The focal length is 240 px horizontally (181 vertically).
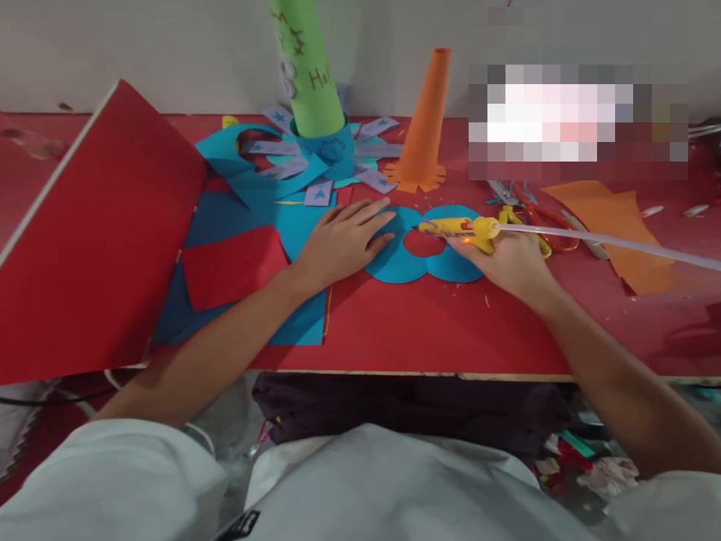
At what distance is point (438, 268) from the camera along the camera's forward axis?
0.318 m

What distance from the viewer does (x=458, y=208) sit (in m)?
0.352

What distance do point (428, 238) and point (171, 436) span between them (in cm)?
39.2

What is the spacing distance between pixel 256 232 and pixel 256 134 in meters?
0.264

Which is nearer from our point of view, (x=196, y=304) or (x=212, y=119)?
(x=196, y=304)

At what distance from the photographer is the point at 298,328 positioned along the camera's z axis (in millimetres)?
307

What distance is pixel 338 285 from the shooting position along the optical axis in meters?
0.323

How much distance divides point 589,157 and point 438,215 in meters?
0.492

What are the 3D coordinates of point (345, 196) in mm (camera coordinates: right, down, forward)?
(-22, -153, 378)

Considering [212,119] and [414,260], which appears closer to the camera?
[414,260]

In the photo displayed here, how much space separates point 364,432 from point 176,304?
0.336m

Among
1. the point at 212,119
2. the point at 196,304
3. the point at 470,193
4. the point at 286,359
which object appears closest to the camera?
the point at 286,359

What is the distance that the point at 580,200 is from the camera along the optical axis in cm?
34.7

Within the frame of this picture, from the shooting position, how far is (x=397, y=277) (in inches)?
12.37

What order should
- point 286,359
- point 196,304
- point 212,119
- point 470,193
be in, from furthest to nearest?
point 212,119
point 470,193
point 196,304
point 286,359

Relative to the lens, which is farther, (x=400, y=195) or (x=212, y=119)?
(x=212, y=119)

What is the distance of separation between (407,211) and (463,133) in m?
0.227

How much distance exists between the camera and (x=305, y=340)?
0.981 ft

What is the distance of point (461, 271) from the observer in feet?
1.030

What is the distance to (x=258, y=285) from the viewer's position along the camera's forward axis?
0.330 m

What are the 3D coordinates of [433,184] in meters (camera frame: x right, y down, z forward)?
(0.117, -0.181, 0.374)

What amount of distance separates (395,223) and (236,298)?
0.837ft

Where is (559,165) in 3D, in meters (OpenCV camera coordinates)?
(0.490, -0.340, 0.551)
